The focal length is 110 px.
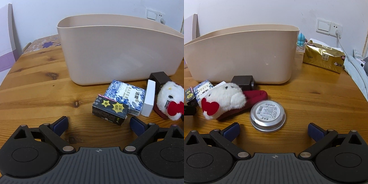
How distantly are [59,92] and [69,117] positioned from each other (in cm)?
6.3

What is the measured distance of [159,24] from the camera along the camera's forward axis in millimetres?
238

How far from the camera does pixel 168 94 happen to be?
0.426 ft

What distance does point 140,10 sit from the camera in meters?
0.45

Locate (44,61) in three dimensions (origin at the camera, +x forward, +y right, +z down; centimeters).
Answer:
(30.2, -15.3, -9.8)

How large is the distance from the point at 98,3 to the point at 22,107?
1.903 ft

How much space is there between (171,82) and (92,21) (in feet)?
0.89

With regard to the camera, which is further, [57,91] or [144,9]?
[144,9]

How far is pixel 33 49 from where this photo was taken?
39.2cm

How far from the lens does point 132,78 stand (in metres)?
0.20

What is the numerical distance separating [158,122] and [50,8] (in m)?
0.65

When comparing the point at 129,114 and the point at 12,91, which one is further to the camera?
the point at 12,91

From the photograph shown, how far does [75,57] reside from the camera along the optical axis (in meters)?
0.15

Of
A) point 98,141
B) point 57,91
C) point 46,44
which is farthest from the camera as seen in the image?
point 46,44

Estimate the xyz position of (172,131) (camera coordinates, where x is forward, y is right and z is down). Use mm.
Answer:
(68, 71, 35)

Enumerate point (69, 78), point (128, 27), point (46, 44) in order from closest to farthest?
point (128, 27) < point (69, 78) < point (46, 44)

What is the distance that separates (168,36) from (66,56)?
17.7 cm

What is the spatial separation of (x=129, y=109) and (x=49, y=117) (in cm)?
13.3

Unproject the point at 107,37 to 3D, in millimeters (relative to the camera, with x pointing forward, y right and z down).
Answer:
(129, 20, -73)

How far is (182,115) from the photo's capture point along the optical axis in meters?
0.14

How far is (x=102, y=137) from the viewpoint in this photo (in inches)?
5.57

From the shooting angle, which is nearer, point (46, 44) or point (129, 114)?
point (129, 114)

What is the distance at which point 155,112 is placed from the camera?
161 millimetres
